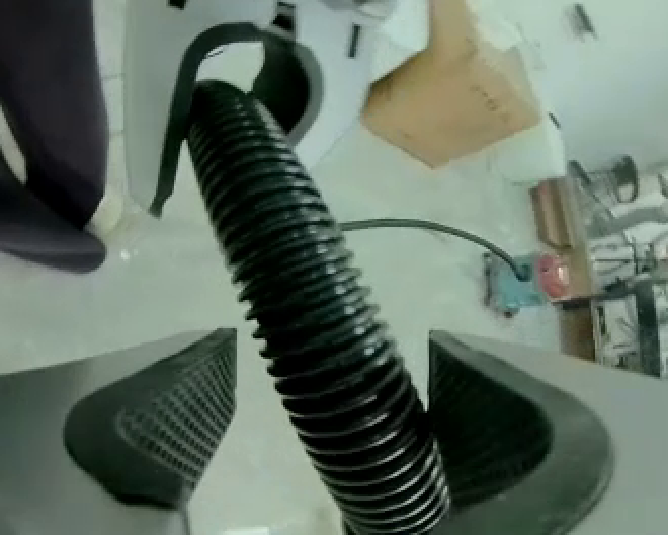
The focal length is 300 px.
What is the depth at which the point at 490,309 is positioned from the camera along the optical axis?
70.53 inches

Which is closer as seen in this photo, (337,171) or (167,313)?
(167,313)

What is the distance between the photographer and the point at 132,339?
2.514ft

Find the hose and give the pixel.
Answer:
(316,311)

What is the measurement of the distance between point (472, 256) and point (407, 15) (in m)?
1.35

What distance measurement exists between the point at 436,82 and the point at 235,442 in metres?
1.43

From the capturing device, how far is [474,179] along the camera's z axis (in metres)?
1.94

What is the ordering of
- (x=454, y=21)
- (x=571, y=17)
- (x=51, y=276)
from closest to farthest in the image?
(x=51, y=276)
(x=454, y=21)
(x=571, y=17)

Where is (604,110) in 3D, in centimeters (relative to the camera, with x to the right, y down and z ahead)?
(244.4, -121.3, 196.3)

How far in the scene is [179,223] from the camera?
86.5 centimetres

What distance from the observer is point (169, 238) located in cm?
84.5

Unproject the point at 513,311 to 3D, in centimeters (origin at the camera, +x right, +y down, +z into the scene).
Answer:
(111.6, 31.6, 183.7)

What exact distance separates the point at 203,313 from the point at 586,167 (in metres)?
4.06

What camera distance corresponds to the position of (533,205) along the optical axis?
256.8cm

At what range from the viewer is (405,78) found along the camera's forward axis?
110.7 centimetres

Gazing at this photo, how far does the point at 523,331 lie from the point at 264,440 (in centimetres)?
187.1

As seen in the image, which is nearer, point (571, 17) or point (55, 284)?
point (55, 284)

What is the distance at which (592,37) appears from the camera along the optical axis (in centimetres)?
130.7
